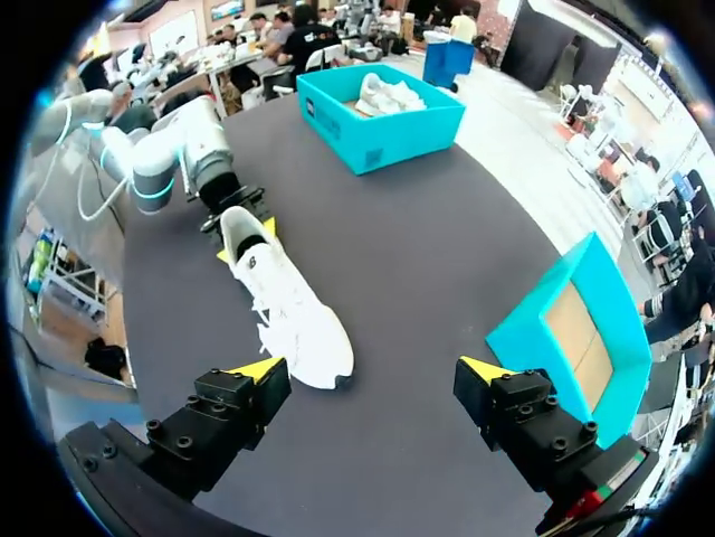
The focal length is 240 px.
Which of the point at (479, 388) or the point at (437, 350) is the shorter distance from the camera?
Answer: the point at (479, 388)
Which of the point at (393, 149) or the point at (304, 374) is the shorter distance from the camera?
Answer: the point at (304, 374)
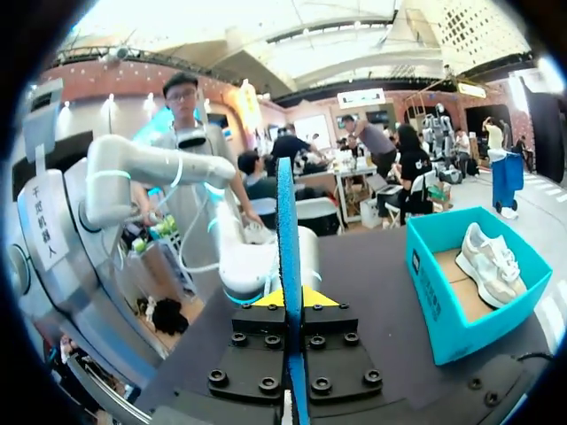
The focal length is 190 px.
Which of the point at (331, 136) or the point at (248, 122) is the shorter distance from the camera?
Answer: the point at (248, 122)
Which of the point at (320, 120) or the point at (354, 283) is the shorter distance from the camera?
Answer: the point at (354, 283)
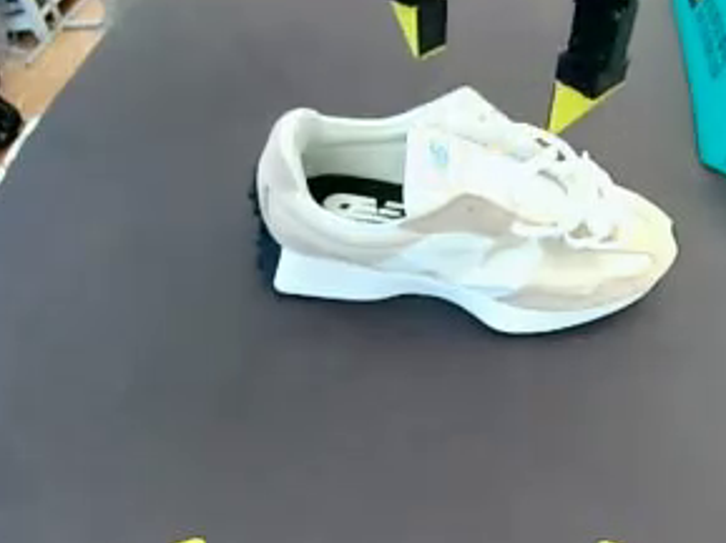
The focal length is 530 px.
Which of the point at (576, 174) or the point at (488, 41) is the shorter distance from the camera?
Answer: the point at (576, 174)
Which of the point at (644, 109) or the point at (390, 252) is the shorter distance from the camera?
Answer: the point at (390, 252)
